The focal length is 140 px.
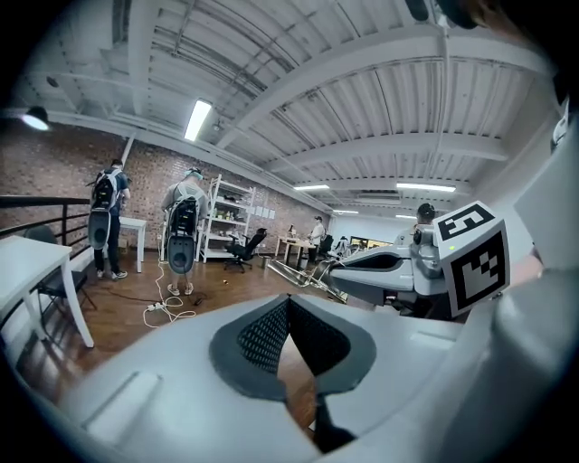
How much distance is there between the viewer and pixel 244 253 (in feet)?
8.992

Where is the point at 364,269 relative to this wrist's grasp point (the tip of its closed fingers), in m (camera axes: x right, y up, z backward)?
(0.076, 0.008, -0.030)

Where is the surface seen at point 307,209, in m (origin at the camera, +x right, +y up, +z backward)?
(0.814, 0.904, -6.175)

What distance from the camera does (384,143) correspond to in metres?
1.785

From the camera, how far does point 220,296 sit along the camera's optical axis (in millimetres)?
1687

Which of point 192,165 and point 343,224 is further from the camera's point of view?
point 343,224

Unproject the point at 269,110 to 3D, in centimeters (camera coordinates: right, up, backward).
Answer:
(-27.0, 158.6, -148.2)

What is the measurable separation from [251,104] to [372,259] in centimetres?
253.7

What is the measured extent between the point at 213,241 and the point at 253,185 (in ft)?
6.768

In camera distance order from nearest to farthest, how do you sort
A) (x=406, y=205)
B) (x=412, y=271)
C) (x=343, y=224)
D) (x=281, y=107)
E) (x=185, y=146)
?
(x=412, y=271) < (x=281, y=107) < (x=185, y=146) < (x=406, y=205) < (x=343, y=224)

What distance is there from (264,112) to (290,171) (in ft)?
9.019

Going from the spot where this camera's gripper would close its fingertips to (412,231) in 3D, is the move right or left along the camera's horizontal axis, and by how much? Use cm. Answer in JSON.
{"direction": "right", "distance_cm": 125.5}

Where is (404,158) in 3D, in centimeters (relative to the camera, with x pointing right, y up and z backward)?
(239.1, 146.0, -214.4)

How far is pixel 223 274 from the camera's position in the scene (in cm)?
242.7

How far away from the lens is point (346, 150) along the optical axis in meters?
2.263

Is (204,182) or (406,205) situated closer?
(204,182)

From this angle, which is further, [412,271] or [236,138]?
[236,138]

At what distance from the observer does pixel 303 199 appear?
5520 millimetres

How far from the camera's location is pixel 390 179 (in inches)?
122.22

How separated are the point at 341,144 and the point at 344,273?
9.649ft

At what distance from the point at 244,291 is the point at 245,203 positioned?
2.525m

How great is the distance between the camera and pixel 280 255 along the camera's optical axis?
514.5 centimetres

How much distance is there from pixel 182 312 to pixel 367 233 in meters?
5.973

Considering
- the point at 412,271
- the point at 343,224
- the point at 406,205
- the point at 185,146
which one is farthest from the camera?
the point at 343,224

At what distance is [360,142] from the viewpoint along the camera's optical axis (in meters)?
2.073

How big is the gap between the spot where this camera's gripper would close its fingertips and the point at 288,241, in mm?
3661

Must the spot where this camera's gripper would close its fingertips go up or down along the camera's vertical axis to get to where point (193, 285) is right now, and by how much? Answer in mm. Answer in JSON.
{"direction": "down", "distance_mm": 798}
